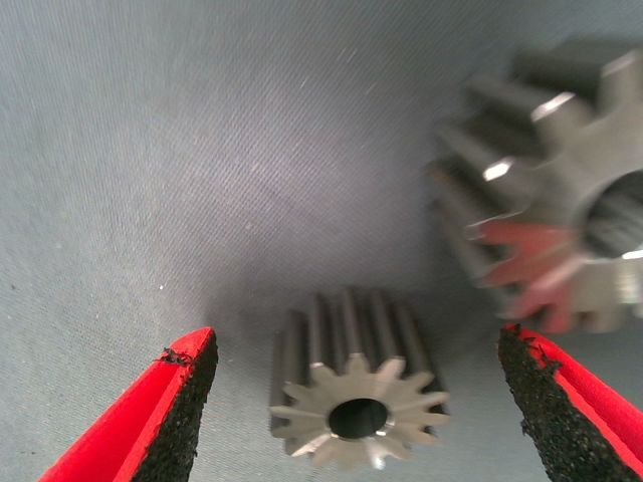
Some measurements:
Judging by the image, how wide do you think the smaller gear near (357,397) is?
Answer:
about 4.1 centimetres
What's the distance from my viewpoint to the smaller gear near (357,397)?
Answer:
about 8.5 centimetres
Measure the larger gear near (563,201) to the smaller gear near (357,397), straight line.
Answer:
about 5.7 centimetres
